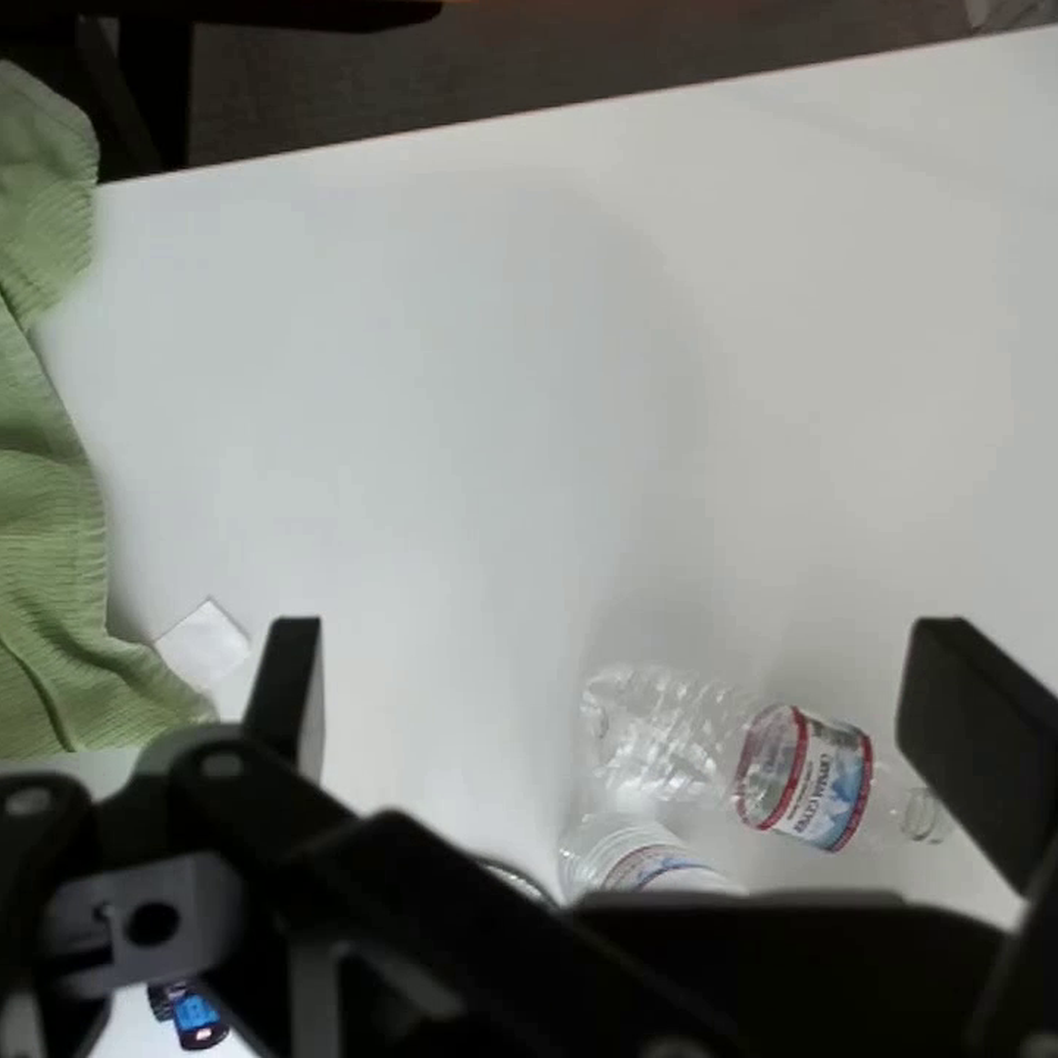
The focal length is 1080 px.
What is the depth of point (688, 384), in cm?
58.8
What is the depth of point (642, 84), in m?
1.425
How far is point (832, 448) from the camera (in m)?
0.590
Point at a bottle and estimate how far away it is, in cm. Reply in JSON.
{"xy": [692, 744], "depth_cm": 54.0}
